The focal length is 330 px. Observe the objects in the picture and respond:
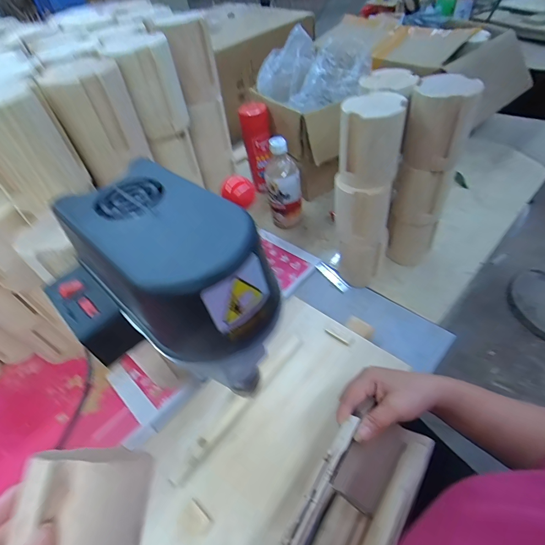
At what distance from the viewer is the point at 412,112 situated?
1.409 feet

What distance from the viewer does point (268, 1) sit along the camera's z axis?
4.252 ft

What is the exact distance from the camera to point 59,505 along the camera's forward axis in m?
0.196

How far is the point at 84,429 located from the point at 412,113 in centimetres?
62.7

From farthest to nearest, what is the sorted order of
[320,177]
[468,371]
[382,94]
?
[468,371] > [320,177] > [382,94]

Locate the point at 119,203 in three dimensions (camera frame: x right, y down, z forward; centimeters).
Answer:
(-10.3, -4.7, 22.0)

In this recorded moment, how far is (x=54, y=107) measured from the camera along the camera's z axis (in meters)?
0.331

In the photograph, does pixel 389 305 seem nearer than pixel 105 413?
No

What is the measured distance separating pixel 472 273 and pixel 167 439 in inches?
21.79

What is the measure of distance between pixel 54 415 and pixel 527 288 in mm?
1624

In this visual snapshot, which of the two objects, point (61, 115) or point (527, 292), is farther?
point (527, 292)

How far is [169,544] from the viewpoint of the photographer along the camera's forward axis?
1.131 ft

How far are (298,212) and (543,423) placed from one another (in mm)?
507

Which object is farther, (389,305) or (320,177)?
(320,177)

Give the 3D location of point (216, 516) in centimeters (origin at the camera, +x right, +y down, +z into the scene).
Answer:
(-6.2, 26.9, 35.9)

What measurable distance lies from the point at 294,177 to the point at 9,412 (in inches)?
24.31

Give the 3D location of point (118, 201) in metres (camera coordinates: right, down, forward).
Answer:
(-0.104, -0.048, 0.220)

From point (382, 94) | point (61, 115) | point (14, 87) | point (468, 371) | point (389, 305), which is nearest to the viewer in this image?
point (14, 87)

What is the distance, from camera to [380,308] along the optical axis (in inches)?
22.05

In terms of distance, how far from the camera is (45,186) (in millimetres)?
321

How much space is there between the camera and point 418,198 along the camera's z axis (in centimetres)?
50.5

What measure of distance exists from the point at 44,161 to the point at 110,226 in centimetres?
17.8

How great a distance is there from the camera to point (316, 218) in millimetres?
734
